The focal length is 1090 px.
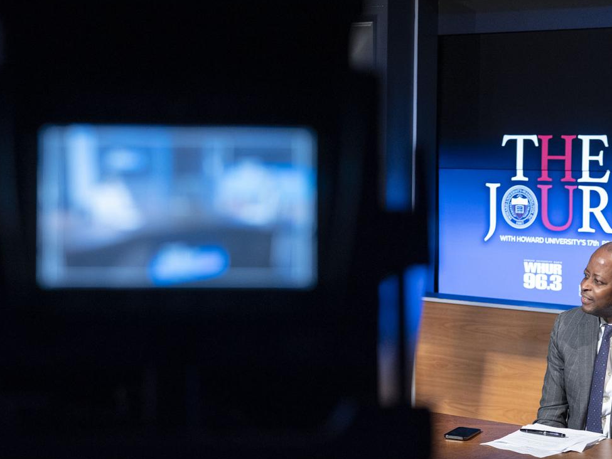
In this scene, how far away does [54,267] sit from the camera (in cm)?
54

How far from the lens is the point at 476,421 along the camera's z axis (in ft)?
11.9

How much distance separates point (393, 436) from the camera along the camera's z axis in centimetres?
58

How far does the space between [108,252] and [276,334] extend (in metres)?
0.10

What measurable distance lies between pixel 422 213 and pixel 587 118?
16.7ft

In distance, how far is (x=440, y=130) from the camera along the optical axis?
19.6ft

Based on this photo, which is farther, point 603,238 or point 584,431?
point 603,238

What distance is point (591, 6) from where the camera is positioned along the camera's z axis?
5.45m

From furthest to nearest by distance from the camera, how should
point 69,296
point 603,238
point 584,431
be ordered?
point 603,238
point 584,431
point 69,296

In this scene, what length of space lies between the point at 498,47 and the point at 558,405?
2.40 m

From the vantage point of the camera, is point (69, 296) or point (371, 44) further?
point (371, 44)

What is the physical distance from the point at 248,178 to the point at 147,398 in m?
0.14

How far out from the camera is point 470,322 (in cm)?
570

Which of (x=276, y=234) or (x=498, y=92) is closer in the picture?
(x=276, y=234)

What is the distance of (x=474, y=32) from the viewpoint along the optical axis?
583 centimetres

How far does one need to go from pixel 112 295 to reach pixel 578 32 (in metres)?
5.25

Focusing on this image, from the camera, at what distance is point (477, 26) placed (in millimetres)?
5801

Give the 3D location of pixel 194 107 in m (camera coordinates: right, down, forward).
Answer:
(-0.06, -0.06, 0.56)

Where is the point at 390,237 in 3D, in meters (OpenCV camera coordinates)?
(0.05, 0.00, 0.60)

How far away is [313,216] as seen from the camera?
1.84 feet

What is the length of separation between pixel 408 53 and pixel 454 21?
31cm

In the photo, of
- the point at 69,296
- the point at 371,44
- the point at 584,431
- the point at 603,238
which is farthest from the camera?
the point at 603,238

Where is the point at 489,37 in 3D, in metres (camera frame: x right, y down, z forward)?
(0.95, -0.99, 5.78)
